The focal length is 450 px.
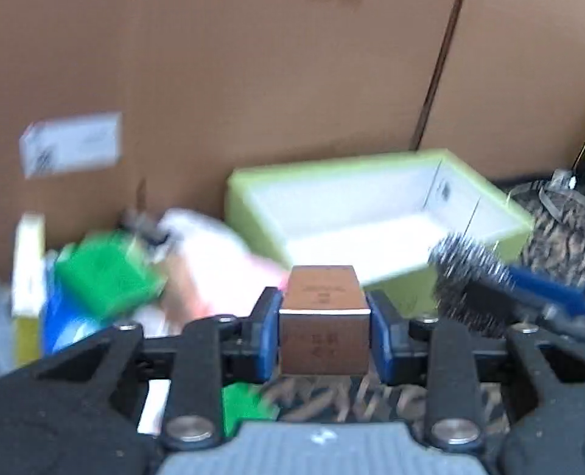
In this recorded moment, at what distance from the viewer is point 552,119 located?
0.69 metres

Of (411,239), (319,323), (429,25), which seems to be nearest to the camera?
(319,323)

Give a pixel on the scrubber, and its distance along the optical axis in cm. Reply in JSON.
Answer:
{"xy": [473, 287], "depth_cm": 21.4}

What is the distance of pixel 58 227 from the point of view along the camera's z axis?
0.37 meters

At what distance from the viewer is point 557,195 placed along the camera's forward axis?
0.74m

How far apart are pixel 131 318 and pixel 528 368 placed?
0.29 metres

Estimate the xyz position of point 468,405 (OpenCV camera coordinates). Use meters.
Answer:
(0.028, 0.028, 0.067)

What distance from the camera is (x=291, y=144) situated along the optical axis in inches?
17.63

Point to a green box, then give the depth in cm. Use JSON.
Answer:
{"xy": [108, 275], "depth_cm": 31.3}

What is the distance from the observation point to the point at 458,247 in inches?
8.80

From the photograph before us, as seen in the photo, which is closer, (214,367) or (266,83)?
(214,367)

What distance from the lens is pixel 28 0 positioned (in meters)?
0.25

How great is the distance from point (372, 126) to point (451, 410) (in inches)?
17.95

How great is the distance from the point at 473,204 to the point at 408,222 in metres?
0.09

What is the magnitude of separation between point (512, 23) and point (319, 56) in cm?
30.3

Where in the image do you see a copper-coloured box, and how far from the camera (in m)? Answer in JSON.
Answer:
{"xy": [324, 321], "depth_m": 0.122}

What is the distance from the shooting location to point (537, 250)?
57.2cm

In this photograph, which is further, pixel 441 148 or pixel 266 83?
pixel 441 148

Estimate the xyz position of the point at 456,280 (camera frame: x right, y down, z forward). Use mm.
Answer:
(84, 23, 222)

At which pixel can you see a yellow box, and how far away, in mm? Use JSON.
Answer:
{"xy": [29, 281], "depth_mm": 282}

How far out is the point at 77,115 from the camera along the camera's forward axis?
0.32 m

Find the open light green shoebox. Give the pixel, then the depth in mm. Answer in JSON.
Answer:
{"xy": [370, 214], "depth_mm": 536}
